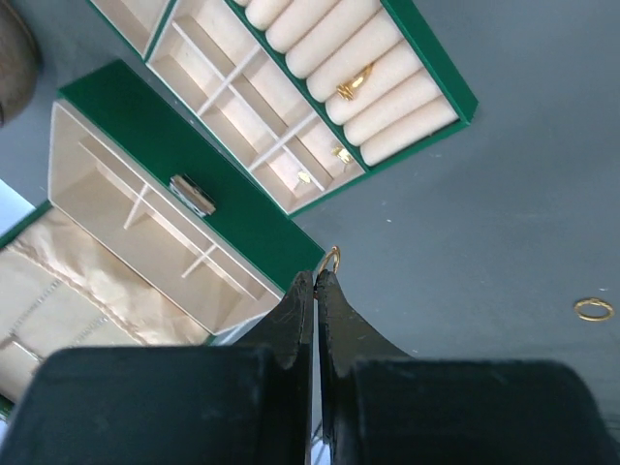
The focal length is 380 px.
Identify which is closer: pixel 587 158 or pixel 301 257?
pixel 587 158

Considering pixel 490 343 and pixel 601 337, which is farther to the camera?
pixel 490 343

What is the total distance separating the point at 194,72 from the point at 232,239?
123 millimetres

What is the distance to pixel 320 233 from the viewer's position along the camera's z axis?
326mm

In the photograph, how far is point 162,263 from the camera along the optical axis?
0.419 meters

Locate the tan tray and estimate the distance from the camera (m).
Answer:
(440, 76), 0.177 m

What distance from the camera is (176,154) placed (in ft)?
0.953

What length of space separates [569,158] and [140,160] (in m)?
0.270

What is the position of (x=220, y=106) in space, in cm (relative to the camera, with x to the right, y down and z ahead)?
(-6.8, -9.2, 27.2)

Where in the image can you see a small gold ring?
(331, 262)

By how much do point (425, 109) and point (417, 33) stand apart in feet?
0.120

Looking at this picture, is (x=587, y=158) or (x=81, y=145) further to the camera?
(x=81, y=145)

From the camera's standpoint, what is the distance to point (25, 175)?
52.7 cm

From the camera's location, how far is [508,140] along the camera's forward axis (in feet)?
0.670

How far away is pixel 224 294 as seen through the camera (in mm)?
447

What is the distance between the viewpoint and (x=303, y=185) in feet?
0.941

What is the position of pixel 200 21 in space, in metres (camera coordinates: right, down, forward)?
(-0.071, -0.131, 0.233)

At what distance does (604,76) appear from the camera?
0.167 metres

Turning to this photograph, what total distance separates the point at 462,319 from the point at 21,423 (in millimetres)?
327
